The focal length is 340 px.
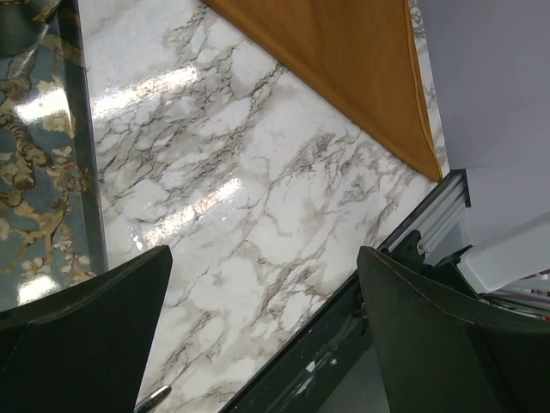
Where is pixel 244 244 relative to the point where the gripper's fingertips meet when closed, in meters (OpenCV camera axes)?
(-0.032, 0.021, 0.244)

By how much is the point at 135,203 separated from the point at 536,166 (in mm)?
685

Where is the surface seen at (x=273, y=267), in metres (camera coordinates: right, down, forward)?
(-0.005, 0.071, 0.424)

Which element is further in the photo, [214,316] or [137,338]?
[214,316]

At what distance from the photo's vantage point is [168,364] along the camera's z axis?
1.140 feet

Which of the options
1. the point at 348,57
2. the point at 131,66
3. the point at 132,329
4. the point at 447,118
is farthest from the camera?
the point at 447,118

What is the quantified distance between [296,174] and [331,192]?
72 mm

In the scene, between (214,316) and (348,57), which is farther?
(348,57)

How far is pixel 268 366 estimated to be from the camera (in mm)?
435

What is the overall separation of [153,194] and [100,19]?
155 millimetres

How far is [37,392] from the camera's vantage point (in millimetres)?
69

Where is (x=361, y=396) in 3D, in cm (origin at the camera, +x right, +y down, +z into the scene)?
(14.3, 31.4, 56.6)

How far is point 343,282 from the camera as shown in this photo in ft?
1.68

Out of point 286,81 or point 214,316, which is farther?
point 286,81

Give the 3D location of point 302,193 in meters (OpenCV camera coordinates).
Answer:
(0.034, -0.023, 0.444)

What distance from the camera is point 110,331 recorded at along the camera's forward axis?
0.10 metres

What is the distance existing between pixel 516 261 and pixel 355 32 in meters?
0.37

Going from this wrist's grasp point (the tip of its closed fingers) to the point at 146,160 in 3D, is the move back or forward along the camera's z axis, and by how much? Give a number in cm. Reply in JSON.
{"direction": "forward", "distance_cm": 16.6}

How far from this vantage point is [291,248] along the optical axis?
17.34 inches

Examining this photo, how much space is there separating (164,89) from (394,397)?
12.25 inches

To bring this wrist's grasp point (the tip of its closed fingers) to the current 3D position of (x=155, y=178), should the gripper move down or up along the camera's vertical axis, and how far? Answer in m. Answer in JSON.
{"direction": "up", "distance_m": 0.049}

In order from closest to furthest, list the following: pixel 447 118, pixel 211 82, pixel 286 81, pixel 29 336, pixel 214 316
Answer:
pixel 29 336
pixel 211 82
pixel 214 316
pixel 286 81
pixel 447 118

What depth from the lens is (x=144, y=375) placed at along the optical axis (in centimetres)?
33.3

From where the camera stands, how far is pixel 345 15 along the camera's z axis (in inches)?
18.21

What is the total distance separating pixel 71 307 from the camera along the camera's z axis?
8.1 centimetres

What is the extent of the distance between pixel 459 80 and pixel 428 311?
2.220 feet

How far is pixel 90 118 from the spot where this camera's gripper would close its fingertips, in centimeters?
20.7
